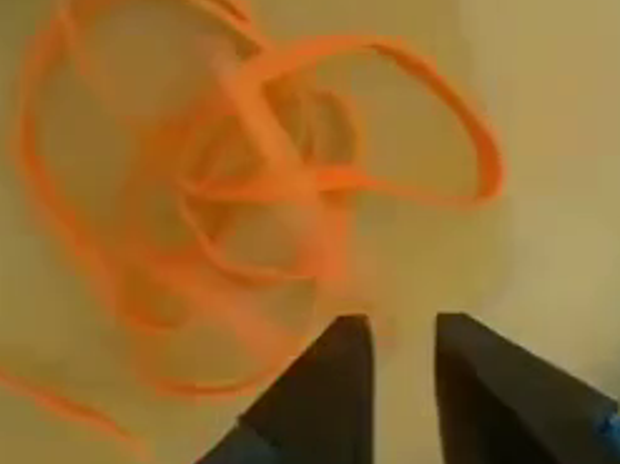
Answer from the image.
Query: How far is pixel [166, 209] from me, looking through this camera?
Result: ~17.0cm
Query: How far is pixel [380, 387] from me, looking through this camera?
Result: ~20.6cm
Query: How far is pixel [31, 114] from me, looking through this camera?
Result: ~15.4cm
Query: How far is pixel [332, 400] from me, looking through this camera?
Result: ~7.7cm
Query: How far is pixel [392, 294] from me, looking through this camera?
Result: ~19.7cm
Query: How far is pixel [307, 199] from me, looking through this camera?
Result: ~18.0cm
